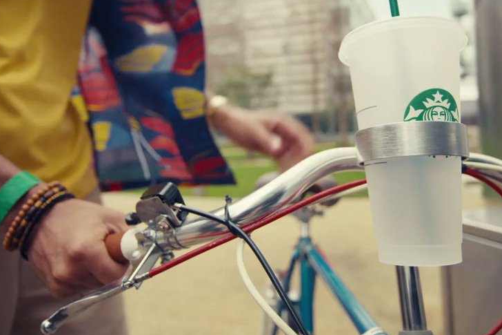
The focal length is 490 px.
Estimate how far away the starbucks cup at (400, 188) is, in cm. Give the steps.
Edges: (403, 16), (398, 265)
Actual size ≈ 22.0 cm
Size in pixels = √((403 - 398)² + (265 - 16)²) = 249 px
Depth = focal length × actual size / size in pixels = 490 × 22.0 / 249 = 43.3 cm
